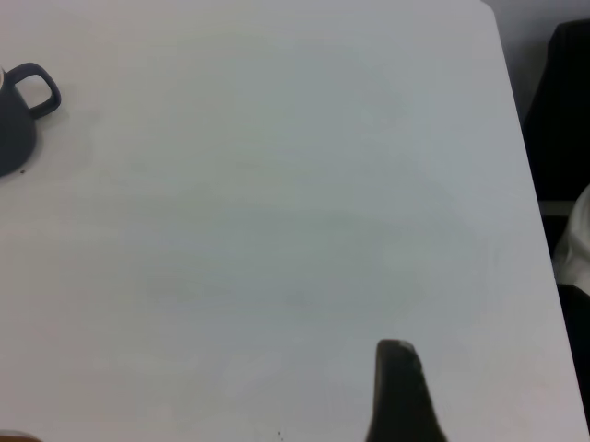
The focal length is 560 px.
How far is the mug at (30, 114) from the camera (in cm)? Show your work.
Physical size ≈ 8.7 cm
Edge pixels: (30, 63), (30, 156)
Size in the image = 156 - 63 = 93 px
Depth = focal length * physical size / size in the image = 560 * 8.7 / 93 = 52.4 cm
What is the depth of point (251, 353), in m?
0.468
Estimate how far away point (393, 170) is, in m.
0.571
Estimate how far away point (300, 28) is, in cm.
67.2
